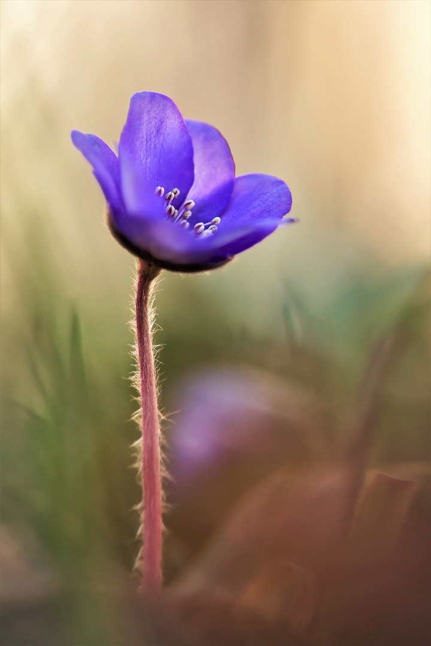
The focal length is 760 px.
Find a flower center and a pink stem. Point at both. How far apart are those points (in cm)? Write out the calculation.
Flower center: at (185, 214), depth: about 10.0 cm
Pink stem: at (148, 433), depth: about 8.5 cm
Difference in the image plane: about 2.7 cm
Depth difference = 10.0 - 8.5 = 1.5 cm
Total distance = sqrt(difference in the image plane^2 + depth difference^2) = sqrt(2.7^2 + 1.5^2) = 3.1 cm
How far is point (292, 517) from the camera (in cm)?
9.9
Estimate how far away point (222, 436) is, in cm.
11.8
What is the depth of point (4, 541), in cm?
10.1
